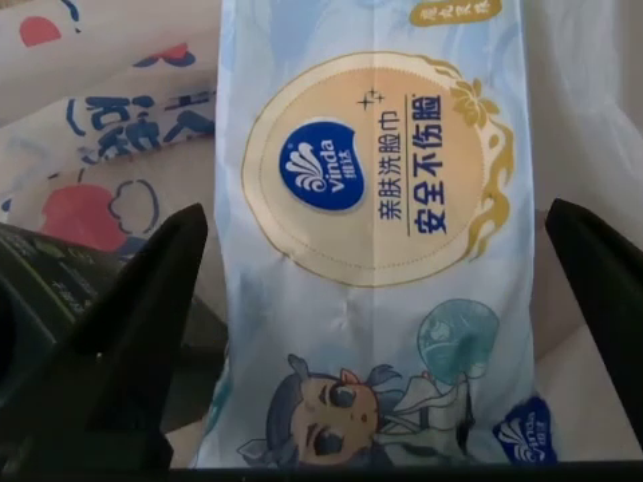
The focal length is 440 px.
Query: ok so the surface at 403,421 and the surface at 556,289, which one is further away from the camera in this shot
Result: The surface at 556,289
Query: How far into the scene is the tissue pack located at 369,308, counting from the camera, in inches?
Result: 3.5 inches
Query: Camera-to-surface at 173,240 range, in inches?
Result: 3.9 inches
